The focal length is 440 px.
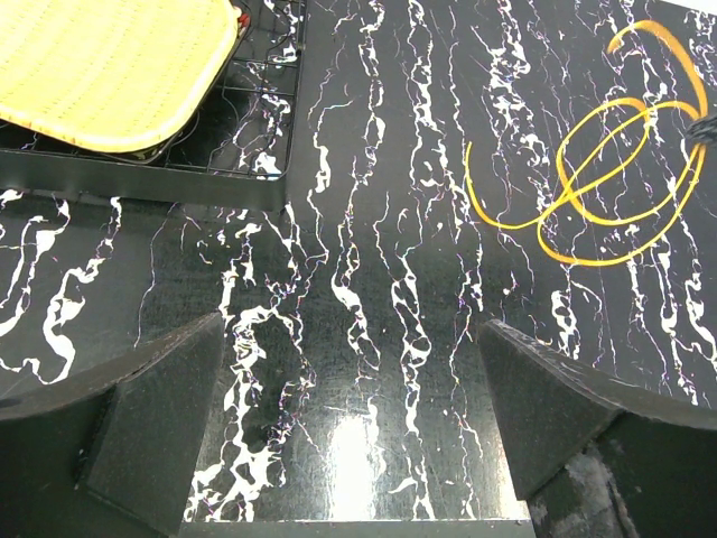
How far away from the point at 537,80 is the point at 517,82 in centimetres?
3.1

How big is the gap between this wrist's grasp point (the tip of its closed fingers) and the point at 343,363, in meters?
0.220

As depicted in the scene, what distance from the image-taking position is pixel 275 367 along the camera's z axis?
348mm

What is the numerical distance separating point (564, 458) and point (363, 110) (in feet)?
1.385

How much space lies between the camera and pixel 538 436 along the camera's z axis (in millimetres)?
106

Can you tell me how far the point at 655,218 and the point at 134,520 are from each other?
1.900ft

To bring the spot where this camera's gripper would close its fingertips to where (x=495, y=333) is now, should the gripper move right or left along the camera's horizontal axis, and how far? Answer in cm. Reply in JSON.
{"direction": "right", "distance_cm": 4.5}

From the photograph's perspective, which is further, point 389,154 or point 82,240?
point 389,154

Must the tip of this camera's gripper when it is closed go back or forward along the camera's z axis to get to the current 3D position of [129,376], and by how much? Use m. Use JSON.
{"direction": "back", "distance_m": 0.061}

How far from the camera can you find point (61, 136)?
0.323m

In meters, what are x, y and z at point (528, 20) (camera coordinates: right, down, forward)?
(0.222, -0.334, 0.571)

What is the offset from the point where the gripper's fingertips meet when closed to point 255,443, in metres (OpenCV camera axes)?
(-0.076, 0.108, 0.177)

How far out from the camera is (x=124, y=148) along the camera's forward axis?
329mm

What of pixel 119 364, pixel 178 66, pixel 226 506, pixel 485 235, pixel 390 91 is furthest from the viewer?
pixel 390 91

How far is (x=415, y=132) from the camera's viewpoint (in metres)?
0.463

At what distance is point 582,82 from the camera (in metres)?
0.554

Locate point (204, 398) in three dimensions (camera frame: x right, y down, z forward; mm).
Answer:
(-46, 37, 128)

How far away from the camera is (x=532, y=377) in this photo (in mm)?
109

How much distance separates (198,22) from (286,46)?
10.3 cm

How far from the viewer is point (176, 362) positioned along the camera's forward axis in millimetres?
106

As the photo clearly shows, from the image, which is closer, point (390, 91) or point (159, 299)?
point (159, 299)

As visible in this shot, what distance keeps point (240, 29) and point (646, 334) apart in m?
0.495

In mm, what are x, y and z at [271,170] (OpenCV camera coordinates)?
(-82, -95, 407)

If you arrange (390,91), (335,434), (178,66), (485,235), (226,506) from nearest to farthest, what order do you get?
(226,506) → (335,434) → (178,66) → (485,235) → (390,91)

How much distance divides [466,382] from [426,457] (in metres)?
0.073

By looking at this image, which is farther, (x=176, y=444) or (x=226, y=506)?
(x=226, y=506)

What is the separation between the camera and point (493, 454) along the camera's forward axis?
1.197 feet
